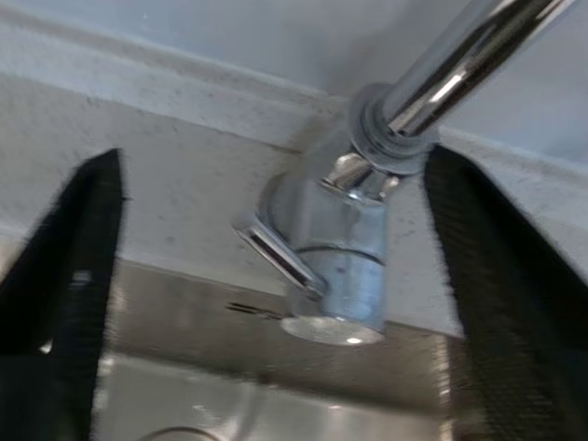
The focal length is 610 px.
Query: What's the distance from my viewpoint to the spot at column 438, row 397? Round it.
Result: Maybe 22 in.
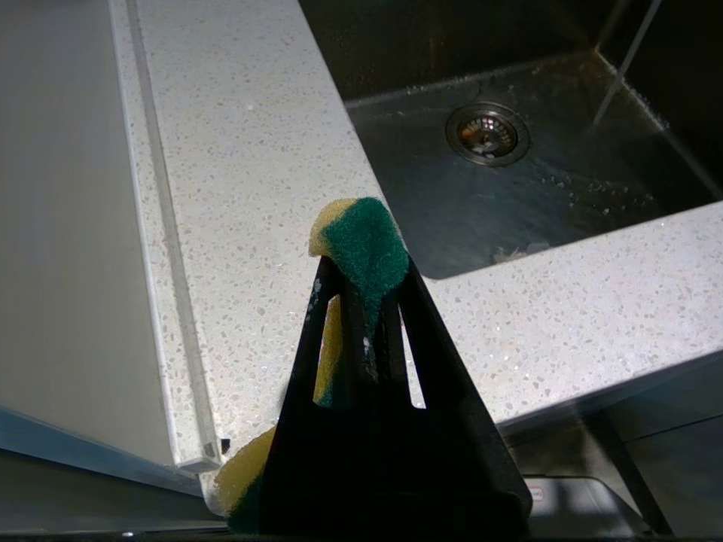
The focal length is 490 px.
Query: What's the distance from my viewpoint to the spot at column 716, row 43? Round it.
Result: Maybe 24 in.
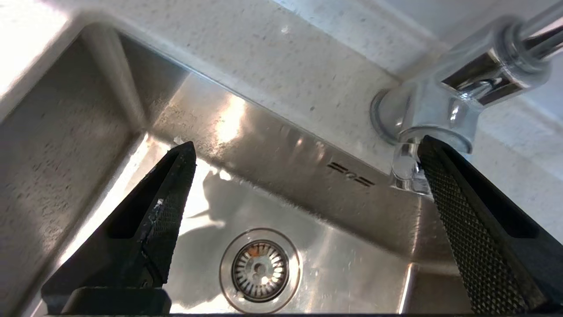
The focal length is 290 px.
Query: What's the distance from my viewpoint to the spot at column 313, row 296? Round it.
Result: Maybe 17 in.
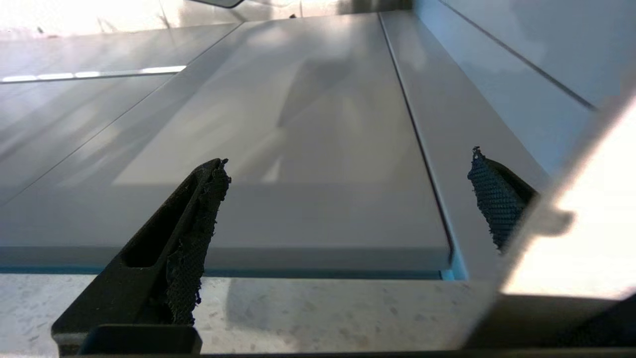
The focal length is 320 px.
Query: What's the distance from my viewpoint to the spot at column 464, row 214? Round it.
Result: Maybe 7 in.
